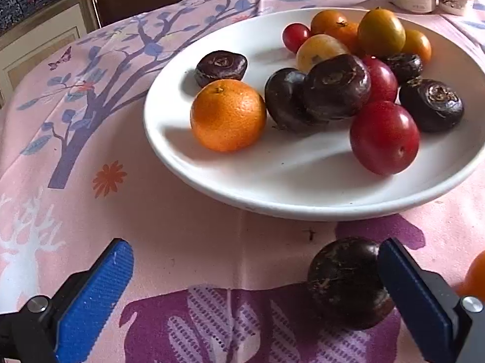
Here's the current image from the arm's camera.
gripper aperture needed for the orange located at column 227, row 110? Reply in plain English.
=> About 45 mm across.
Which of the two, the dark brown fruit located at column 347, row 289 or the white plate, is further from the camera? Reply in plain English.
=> I think the white plate.
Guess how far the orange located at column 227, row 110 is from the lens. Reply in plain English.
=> I'd estimate 166 mm.
